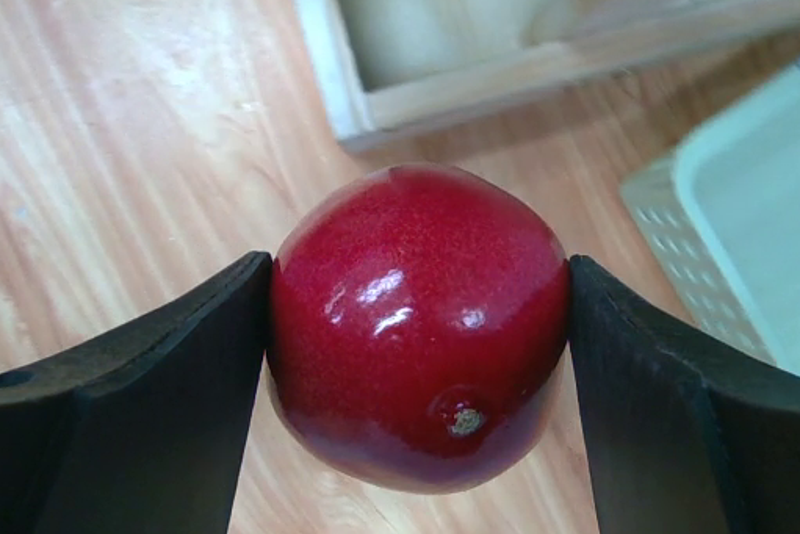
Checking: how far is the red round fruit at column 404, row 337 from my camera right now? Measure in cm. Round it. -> 11 cm
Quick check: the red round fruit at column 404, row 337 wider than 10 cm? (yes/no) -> No
